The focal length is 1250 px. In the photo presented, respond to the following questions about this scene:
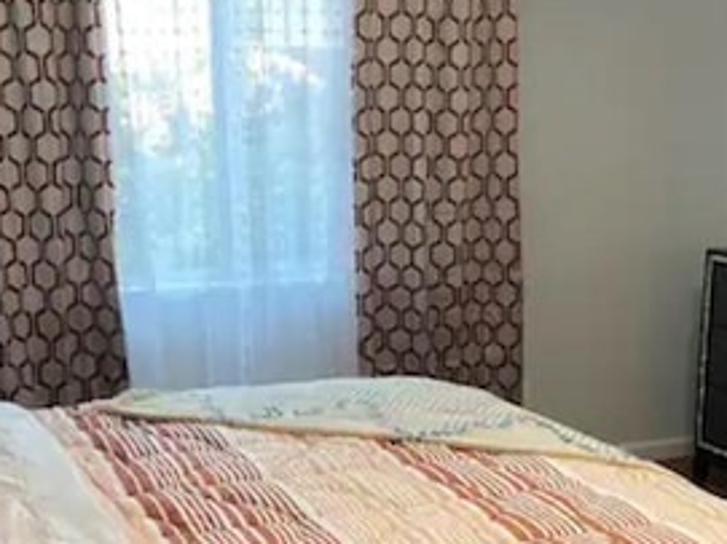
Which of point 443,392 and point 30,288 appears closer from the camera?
point 443,392

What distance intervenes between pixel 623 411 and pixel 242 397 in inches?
85.0

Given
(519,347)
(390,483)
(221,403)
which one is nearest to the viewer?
(390,483)

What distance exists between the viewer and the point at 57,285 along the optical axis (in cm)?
382

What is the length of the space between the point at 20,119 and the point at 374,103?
1.12 metres

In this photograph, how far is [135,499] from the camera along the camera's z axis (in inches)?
93.3

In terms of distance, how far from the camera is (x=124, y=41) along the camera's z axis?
12.8ft

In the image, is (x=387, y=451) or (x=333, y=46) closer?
(x=387, y=451)

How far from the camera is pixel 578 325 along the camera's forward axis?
4717 millimetres

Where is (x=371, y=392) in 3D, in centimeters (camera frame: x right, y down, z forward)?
(2, 31, 317)

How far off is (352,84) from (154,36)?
25.3 inches

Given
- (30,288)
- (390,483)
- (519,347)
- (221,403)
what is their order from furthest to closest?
(519,347) > (30,288) > (221,403) > (390,483)

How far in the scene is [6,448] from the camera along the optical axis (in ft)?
8.59

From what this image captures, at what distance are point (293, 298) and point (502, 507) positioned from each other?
1978 millimetres

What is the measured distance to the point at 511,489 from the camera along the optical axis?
2447mm

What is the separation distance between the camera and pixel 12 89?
3.72 m

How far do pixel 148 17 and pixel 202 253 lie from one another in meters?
0.73

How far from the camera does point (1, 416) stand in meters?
2.91

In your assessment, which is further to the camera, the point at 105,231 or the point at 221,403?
the point at 105,231

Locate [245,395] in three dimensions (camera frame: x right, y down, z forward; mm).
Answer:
(-299, 315, 3192)

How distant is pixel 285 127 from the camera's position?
13.5 feet

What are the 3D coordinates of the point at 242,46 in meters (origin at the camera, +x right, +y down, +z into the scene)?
(-0.37, -0.69, 4.03)

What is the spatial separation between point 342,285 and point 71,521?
216cm
